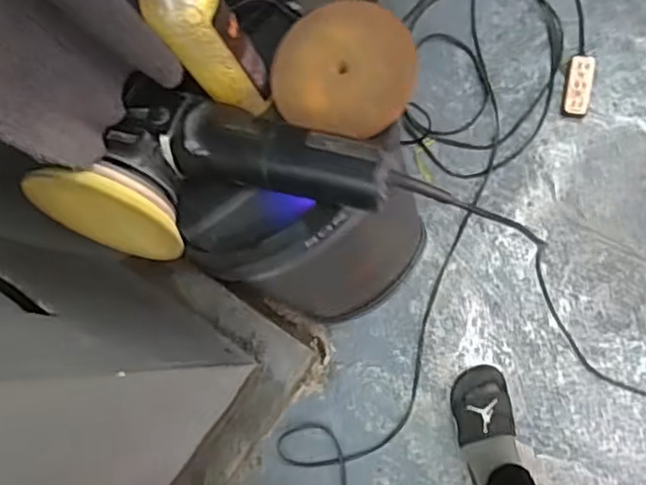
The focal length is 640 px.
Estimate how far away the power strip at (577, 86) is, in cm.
116.7
